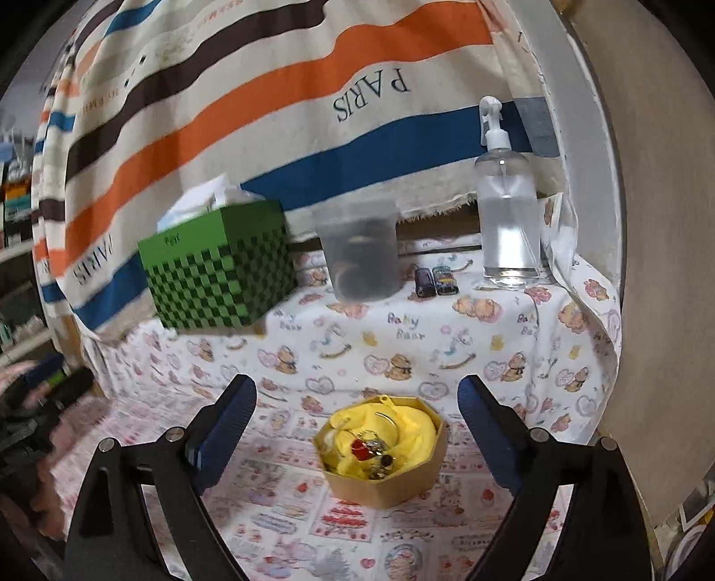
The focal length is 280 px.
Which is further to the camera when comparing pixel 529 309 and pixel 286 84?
pixel 286 84

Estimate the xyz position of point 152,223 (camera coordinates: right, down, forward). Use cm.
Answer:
(-32.6, -12.3, 33.4)

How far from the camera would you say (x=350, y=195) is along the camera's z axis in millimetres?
338

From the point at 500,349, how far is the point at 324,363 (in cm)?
19.4

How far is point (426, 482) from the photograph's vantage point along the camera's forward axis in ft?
0.631

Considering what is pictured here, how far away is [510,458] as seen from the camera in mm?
60

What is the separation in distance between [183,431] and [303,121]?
0.360m

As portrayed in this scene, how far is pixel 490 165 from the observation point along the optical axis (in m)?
0.246

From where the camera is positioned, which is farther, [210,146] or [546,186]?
[210,146]

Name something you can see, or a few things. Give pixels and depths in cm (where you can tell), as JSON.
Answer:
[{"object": "clear spray bottle", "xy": [507, 215]}, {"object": "tan hexagonal box", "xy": [384, 481], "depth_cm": 17.8}, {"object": "wooden panel", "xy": [662, 268]}, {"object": "translucent cup", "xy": [360, 250], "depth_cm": 27.7}, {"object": "green checkered tissue box", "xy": [219, 268], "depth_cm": 26.7}]

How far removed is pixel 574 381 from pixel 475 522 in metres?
0.207

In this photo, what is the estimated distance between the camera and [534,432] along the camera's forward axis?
0.213 ft

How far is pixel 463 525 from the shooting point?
153mm

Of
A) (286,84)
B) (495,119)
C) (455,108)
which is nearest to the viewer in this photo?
(495,119)

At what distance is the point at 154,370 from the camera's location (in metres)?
0.406

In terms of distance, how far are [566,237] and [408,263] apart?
206 mm

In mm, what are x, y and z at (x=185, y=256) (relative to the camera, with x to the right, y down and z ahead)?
(-199, -52, 270)

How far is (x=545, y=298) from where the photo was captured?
0.731 ft
